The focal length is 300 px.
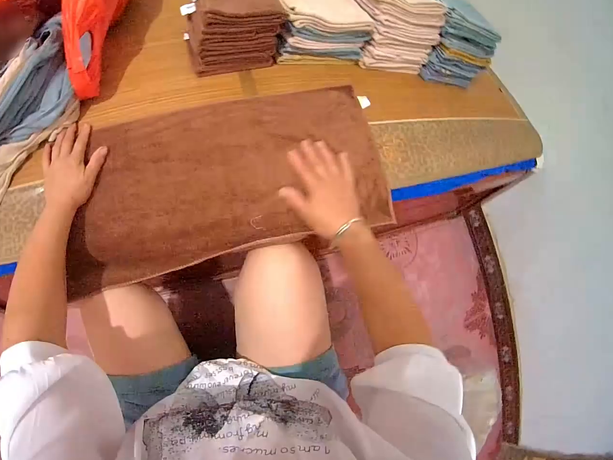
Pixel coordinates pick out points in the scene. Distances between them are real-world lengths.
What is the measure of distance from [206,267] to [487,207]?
996 mm

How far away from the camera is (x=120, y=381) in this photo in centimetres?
33.5

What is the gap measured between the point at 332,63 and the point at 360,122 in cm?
14.7

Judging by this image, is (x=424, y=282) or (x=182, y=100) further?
(x=424, y=282)

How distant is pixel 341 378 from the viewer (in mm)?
485

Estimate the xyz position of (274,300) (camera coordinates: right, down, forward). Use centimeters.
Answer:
(-4.7, 10.9, 44.1)

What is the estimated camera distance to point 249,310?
459 mm

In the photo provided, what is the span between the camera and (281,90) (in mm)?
485

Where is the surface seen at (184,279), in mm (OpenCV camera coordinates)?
(-341, 144, 775)

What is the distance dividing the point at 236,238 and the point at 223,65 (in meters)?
0.308

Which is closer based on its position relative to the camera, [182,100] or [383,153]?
[182,100]

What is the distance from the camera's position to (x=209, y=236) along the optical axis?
40.2cm

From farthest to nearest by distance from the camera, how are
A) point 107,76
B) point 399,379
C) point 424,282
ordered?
point 424,282 → point 107,76 → point 399,379

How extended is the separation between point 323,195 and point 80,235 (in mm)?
371

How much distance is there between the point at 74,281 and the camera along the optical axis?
0.336 m

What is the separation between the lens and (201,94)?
1.436 ft

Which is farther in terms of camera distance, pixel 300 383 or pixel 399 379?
pixel 300 383

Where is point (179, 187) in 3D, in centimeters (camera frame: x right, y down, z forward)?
(-18.1, -6.1, 39.3)

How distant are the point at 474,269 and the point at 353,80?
2.942 feet

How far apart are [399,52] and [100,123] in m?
0.614

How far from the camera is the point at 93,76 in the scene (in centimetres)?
34.7

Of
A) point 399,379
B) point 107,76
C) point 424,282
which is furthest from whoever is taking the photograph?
point 424,282

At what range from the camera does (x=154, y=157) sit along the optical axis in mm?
387
